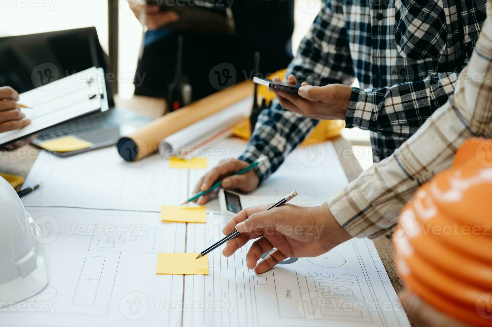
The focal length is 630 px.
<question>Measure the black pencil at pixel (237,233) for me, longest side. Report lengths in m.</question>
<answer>About 0.169 m</answer>
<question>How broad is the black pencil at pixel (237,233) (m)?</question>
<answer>About 0.007 m</answer>
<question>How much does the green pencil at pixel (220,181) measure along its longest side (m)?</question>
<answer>About 0.166 m</answer>
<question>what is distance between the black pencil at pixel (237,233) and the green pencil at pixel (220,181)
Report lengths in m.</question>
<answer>About 0.187 m</answer>
